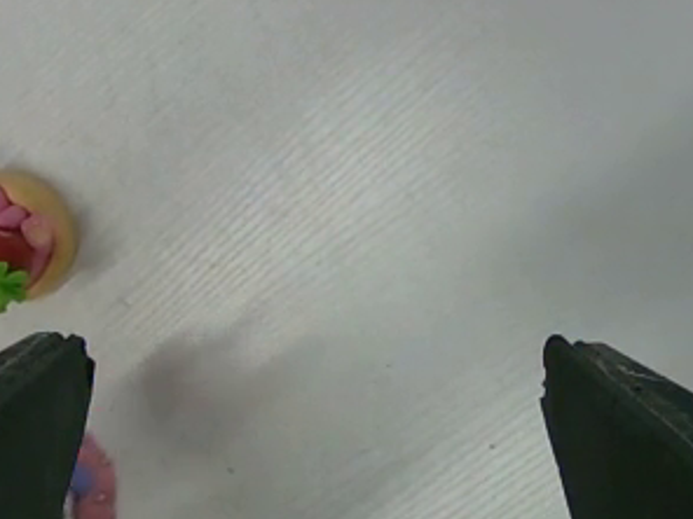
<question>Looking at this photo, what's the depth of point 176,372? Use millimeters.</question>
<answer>Close to 413 mm.</answer>
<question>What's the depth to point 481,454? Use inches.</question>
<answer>15.2 in from the camera.</answer>
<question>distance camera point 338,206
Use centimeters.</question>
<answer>That's 38.5 cm.</answer>
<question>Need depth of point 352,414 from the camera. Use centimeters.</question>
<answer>39.6 cm from the camera.</answer>
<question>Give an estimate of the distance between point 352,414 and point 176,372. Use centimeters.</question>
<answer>Estimated: 8.1 cm.</answer>
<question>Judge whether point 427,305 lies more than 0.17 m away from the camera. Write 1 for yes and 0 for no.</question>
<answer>1</answer>
